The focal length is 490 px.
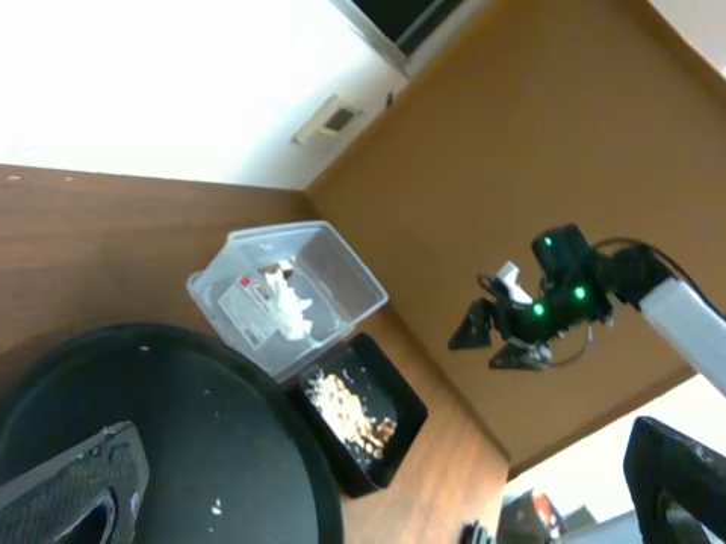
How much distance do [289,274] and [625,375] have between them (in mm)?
714

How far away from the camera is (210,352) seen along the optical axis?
0.599 metres

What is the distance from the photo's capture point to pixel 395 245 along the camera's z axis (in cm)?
117.0

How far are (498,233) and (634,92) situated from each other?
0.385 meters

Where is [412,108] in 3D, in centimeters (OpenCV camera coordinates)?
(11.4, -37.6, 112.1)

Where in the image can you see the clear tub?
[288,287]

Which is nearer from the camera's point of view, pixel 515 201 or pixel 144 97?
pixel 144 97

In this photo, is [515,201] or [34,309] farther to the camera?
[515,201]

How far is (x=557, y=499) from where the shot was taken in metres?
2.786

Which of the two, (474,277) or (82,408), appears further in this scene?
(474,277)

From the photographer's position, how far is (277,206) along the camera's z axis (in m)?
1.063

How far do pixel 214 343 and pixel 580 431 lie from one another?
0.824 metres

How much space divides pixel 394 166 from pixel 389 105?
14.2 cm

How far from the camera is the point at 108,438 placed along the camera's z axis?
3.42 inches

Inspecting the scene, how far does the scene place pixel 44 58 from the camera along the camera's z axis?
50.7 centimetres

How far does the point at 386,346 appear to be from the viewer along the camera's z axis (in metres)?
1.004

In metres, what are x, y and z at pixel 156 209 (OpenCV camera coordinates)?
(-0.303, -0.093, 0.738)

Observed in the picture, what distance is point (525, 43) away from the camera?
1010mm
